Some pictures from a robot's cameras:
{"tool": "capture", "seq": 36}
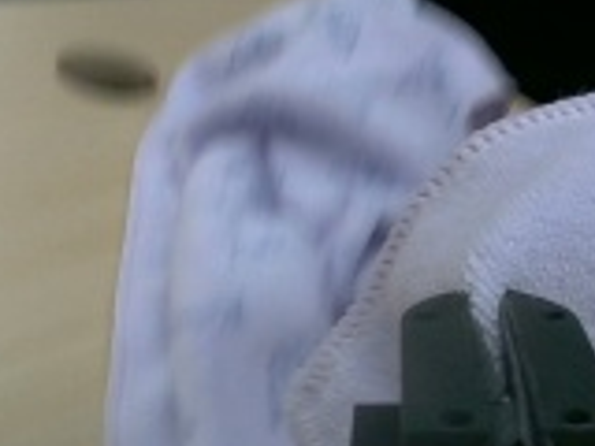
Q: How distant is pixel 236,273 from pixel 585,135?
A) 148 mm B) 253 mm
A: A)
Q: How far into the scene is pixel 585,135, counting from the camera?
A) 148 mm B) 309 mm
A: A)
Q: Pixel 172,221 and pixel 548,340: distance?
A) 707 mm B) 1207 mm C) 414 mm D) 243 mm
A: D)
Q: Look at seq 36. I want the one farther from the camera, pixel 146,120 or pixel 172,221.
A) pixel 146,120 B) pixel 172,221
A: A)
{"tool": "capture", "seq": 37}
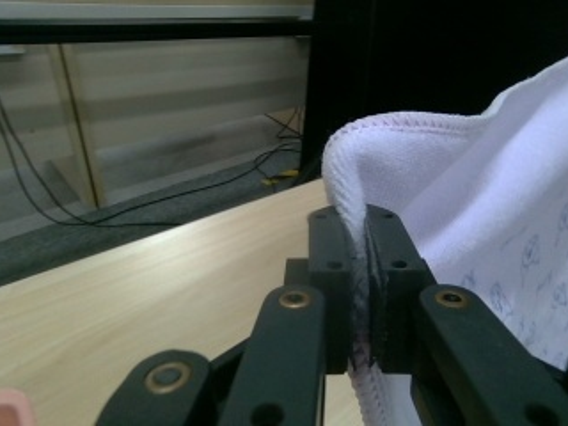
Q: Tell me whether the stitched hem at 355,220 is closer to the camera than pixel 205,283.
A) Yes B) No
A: A)
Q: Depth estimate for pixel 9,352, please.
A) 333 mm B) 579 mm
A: A)
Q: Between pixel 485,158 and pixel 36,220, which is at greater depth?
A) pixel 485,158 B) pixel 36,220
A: B)
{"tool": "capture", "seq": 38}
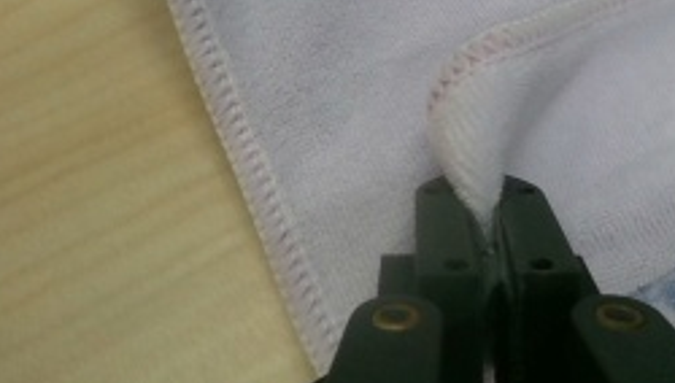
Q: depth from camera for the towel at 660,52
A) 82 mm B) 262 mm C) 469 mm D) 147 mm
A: D)
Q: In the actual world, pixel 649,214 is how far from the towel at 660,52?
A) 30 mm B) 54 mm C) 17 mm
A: B)
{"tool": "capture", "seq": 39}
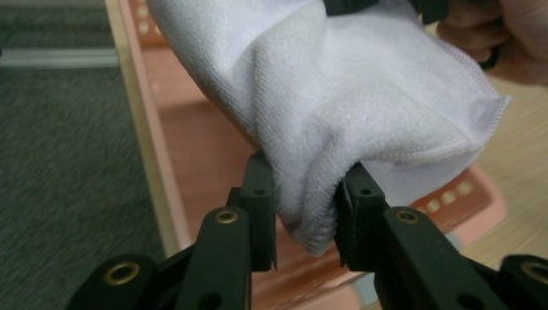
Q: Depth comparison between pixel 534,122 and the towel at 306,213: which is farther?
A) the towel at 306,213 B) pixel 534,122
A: B)
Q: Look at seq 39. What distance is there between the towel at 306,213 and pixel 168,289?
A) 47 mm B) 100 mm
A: A)
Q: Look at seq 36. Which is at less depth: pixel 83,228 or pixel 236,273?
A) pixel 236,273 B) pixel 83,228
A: A)
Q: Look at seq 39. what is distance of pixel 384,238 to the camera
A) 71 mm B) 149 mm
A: A)
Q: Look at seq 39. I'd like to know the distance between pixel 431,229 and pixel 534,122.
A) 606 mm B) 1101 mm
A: A)
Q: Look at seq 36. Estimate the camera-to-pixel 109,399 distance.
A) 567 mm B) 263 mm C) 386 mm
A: B)
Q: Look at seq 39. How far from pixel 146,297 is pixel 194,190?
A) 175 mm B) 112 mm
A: A)
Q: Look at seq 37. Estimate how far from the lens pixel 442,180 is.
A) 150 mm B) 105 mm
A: A)
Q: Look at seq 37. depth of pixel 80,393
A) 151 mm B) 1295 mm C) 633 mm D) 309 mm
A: D)
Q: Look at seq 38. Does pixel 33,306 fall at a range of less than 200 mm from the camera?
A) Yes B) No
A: A)
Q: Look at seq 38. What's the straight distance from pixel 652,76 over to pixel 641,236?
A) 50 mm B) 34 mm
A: A)
